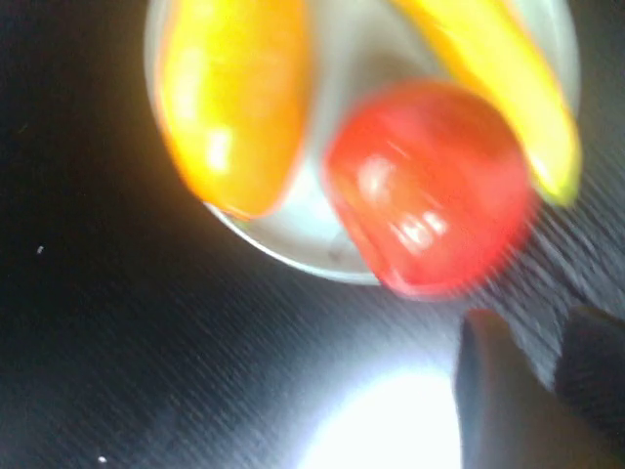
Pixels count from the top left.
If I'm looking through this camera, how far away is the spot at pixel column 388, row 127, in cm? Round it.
Approximately 22 cm.
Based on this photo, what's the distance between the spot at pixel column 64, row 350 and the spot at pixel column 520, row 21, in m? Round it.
Somewhere around 0.26 m.
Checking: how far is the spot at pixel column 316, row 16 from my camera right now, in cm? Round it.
It's 28 cm away.
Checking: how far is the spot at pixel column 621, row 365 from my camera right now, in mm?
It's 96 mm away.
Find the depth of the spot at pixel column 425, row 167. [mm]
I'd estimate 211 mm.
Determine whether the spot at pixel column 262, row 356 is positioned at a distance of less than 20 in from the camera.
yep
